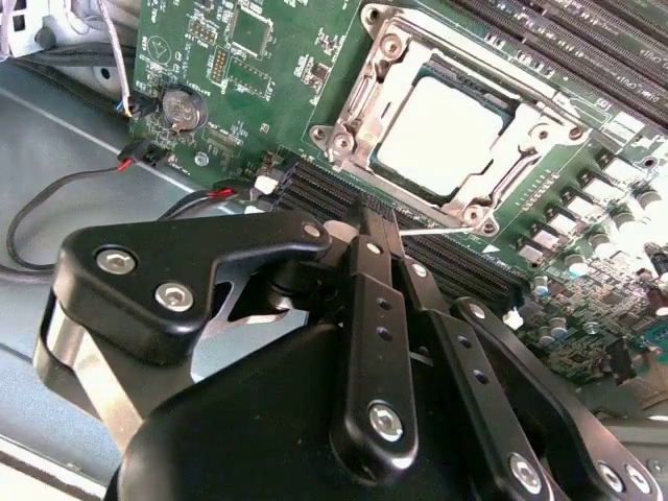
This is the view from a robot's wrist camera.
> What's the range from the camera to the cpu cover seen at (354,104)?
roughly 7.0 inches
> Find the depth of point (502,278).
roughly 8.4 inches
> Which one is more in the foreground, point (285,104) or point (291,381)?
point (291,381)
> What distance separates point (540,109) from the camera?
roughly 6.3 inches
